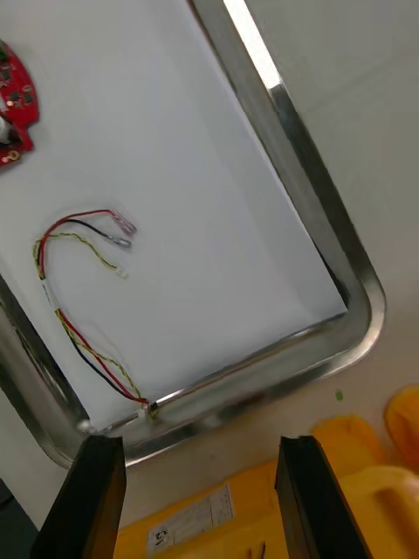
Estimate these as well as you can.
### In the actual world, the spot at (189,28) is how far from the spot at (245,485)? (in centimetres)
Approx. 32.1 centimetres.

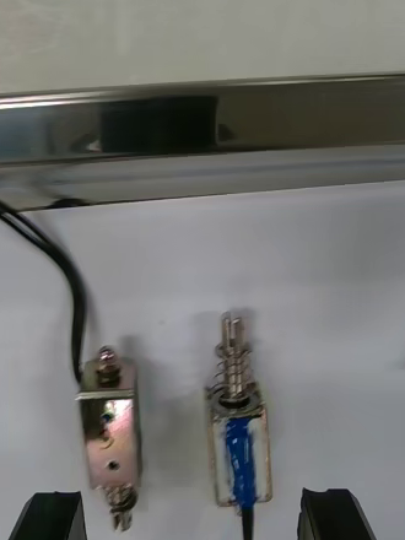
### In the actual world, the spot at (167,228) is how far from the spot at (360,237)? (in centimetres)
Approx. 4.9 centimetres.

